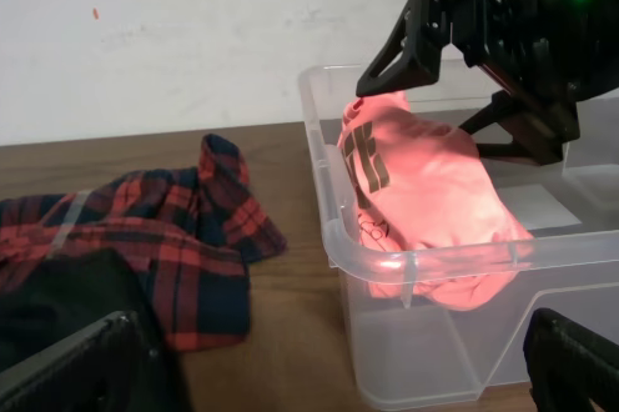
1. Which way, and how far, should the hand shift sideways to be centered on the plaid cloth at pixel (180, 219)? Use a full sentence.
Measured sideways from the fingers, the position of the plaid cloth at pixel (180, 219) is 119 millimeters left.
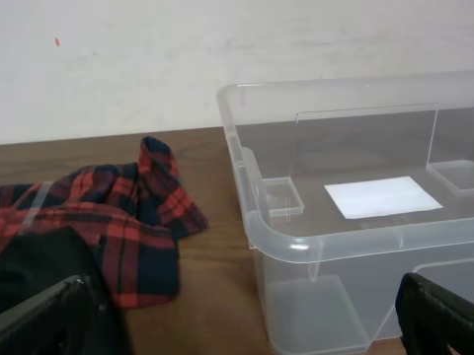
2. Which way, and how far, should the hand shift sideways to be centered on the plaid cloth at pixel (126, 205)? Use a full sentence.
Measured sideways from the fingers, the position of the plaid cloth at pixel (126, 205) is 117 millimeters left.
